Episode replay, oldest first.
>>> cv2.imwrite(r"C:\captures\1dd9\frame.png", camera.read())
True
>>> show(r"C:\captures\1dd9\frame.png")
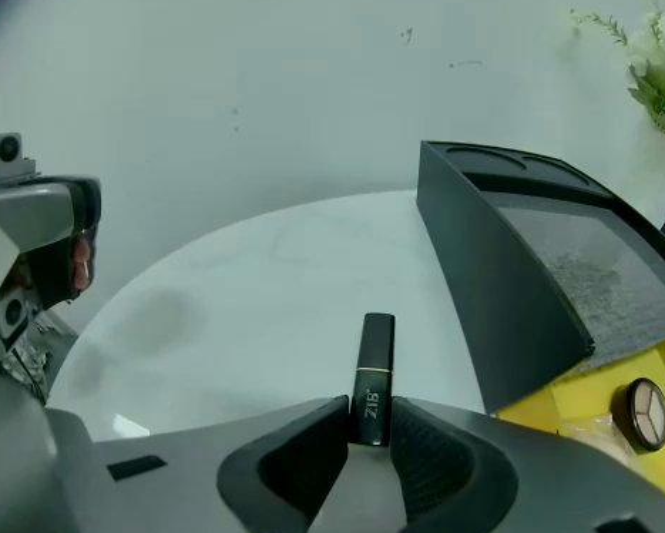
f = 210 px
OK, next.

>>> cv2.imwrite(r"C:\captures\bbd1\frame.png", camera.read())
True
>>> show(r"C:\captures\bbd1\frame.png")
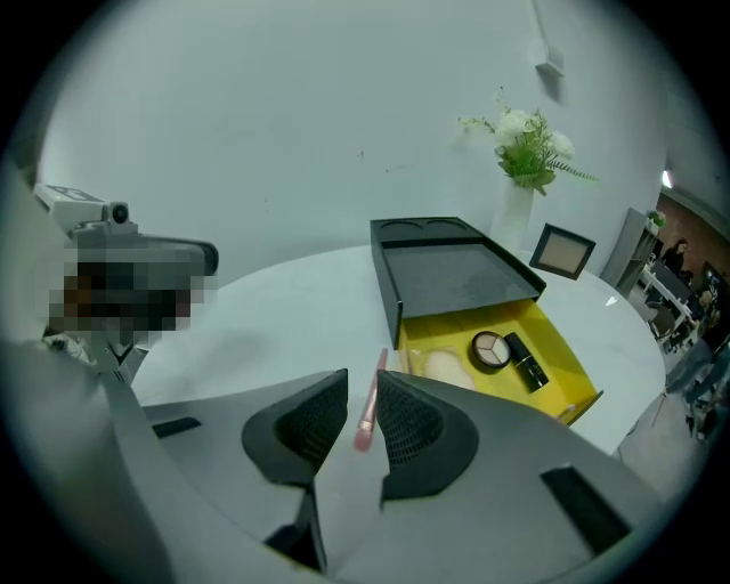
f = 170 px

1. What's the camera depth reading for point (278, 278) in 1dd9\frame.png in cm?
20.2 centimetres.
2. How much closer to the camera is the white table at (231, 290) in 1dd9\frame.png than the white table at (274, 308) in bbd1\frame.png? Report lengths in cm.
7.4 centimetres.
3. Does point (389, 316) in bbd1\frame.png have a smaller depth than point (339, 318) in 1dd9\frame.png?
No.
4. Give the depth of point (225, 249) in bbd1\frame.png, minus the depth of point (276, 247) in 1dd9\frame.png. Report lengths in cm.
17.7 centimetres.
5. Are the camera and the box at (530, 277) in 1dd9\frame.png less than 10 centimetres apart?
Yes.
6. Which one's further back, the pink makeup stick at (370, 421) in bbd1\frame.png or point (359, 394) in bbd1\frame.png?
Point (359, 394) in bbd1\frame.png.
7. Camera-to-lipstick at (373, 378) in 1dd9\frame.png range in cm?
11.3 centimetres.
